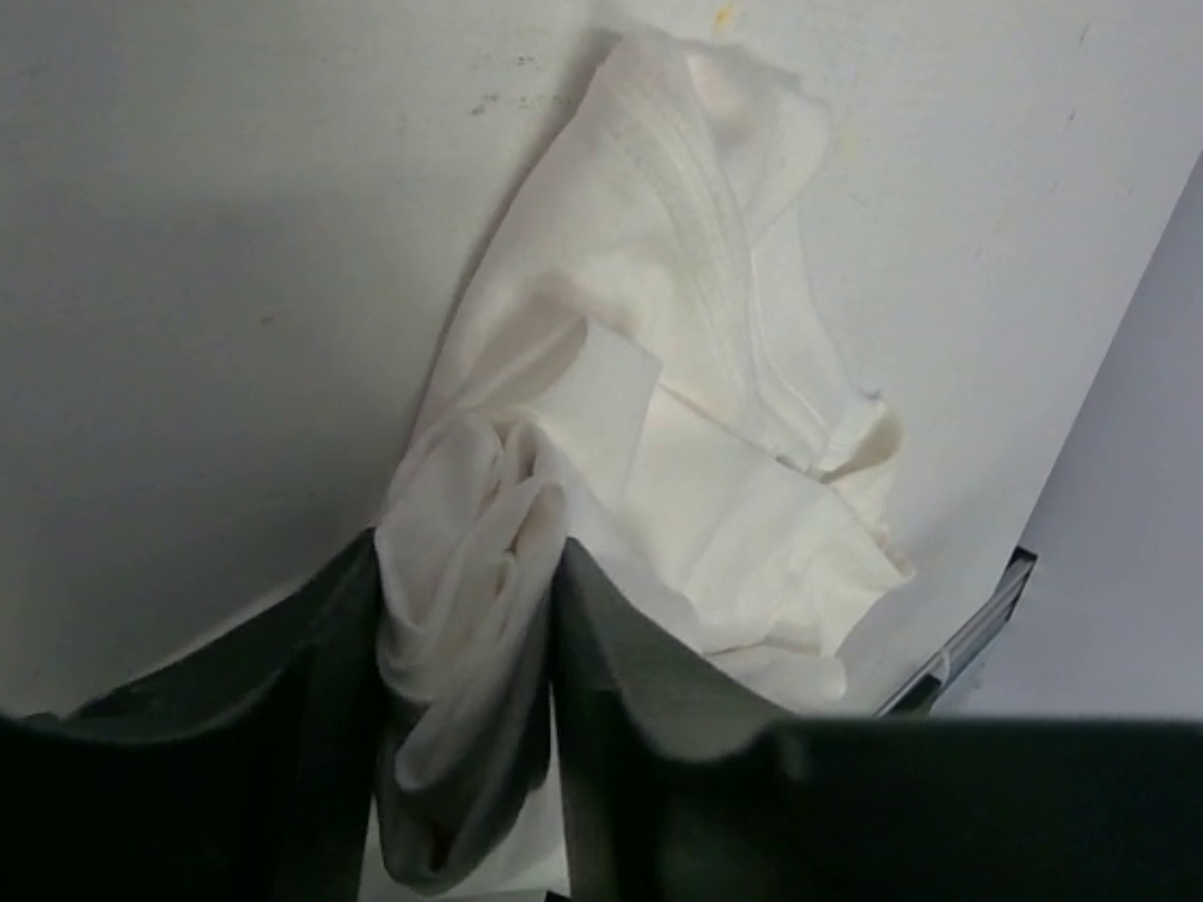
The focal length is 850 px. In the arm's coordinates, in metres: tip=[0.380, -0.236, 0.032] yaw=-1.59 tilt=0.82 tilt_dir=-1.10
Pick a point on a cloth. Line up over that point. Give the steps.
Cloth: pixel (647, 400)
Going straight down, the gripper lands at: (408, 506)
Offset right in the image ~ 0.041 m
Offset up in the image ~ 0.017 m
Image right, in the arm's axes = (cos(yaw), sin(yaw)) = (cos(-1.59), sin(-1.59)) = (-0.019, -1.000)
Image up, in the arm's axes = (-sin(yaw), cos(yaw)) = (1.000, -0.019)
Move = offset right * image right + offset up * image up = 0.041 * (-0.019, -1.000) + 0.017 * (1.000, -0.019) = (0.016, -0.041) m
New position = tip + move = (0.380, -0.236) + (0.016, -0.041) = (0.396, -0.277) m
Distance to move = sqrt(0.016**2 + (-0.041)**2) = 0.044 m
Lined up to begin with (within 0.02 m)? 0.044 >= 0.02, so no
